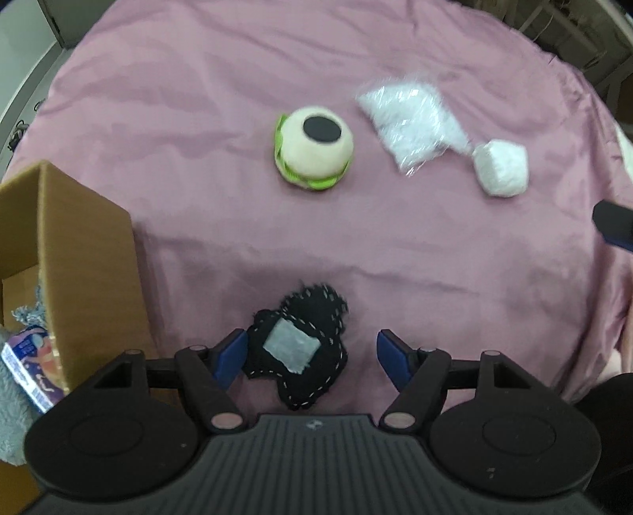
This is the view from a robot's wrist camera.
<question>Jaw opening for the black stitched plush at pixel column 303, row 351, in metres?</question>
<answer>It's about 0.056 metres across.</answer>
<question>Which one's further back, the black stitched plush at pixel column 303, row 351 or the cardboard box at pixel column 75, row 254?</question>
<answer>The black stitched plush is the farther one.</answer>
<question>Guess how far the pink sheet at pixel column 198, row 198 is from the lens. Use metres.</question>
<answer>Close to 0.177 metres.</answer>
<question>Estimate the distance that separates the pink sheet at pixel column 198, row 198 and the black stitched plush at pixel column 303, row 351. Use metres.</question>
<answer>About 0.115 metres apart.</answer>
